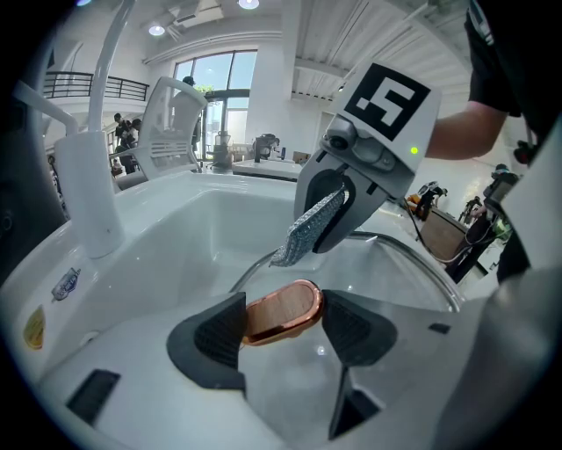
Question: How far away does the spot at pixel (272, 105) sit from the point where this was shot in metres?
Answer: 3.46

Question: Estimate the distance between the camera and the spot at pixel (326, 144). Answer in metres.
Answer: 0.12

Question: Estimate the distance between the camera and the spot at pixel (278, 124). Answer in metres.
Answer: 3.79

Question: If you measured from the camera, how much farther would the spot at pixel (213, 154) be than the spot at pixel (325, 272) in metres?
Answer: 3.52

